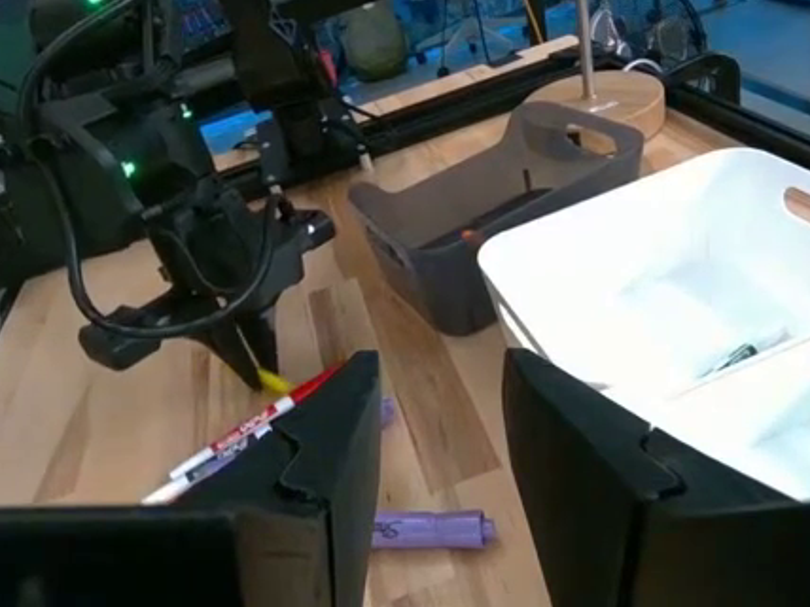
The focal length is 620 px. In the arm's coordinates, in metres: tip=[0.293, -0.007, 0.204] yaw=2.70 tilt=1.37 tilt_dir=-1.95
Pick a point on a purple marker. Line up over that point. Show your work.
Purple marker: pixel (405, 530)
Going straight down, the gripper lands: below the picture
Gap right in the picture ≈ -0.062 m
Gap up in the picture ≈ 0.111 m
Picture right, in the arm's axes = (cos(yaw), sin(yaw)) = (cos(2.70), sin(2.70)) = (-0.904, 0.427)
Picture up, in the arm's axes = (-sin(yaw), cos(yaw)) = (-0.427, -0.904)
Move = gap right × picture right + gap up × picture up = -0.062 × (-0.904, 0.427) + 0.111 × (-0.427, -0.904) = (0.009, -0.127) m
New position = tip + move = (0.293, -0.007) + (0.009, -0.127) = (0.302, -0.134) m
Length of the move = √(0.009² + (-0.127)²) = 0.127 m
Lined up to begin with (within 0.02 m)? 0.127 ≥ 0.02, so no
